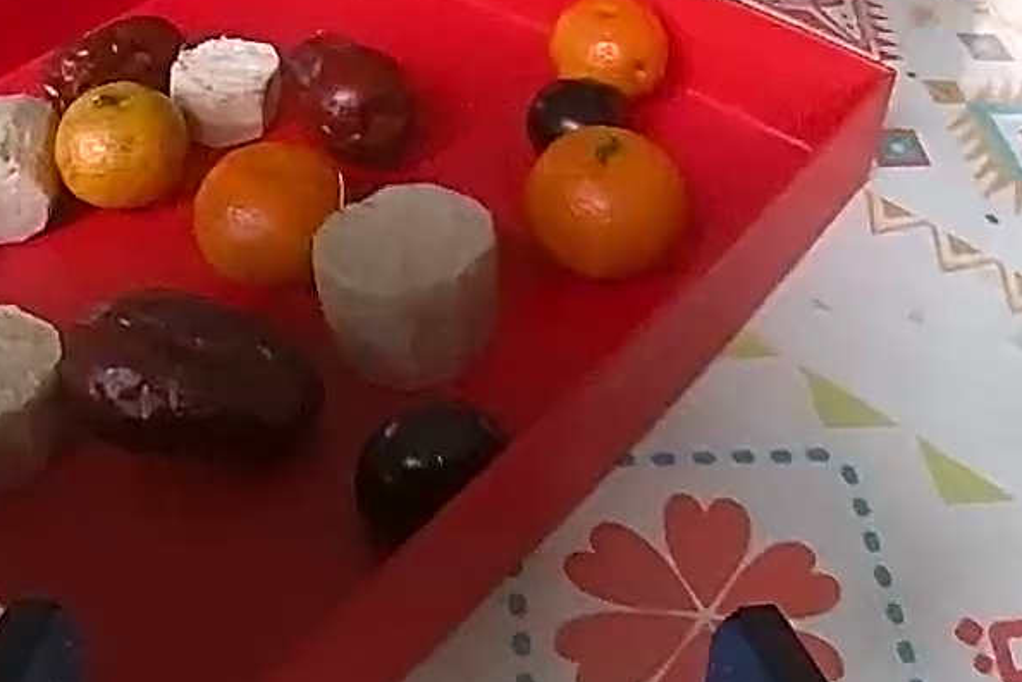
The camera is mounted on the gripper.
A robot computes the horizontal offset from the orange at (x=601, y=200) to the dark round fruit at (x=420, y=457) in image pixels, with x increasing rightward. Is that offset positive or negative?
Answer:
negative
In the image, which direction should the orange at (x=601, y=200) be nudged to increase its distance from the dark round fruit at (x=420, y=457), left or right?
Answer:
right
If objects were handed over in order from the top of the image to the bottom, which of the dark round fruit at (x=420, y=457) or the orange at (x=601, y=200) would be handed over last?
Answer:
the dark round fruit
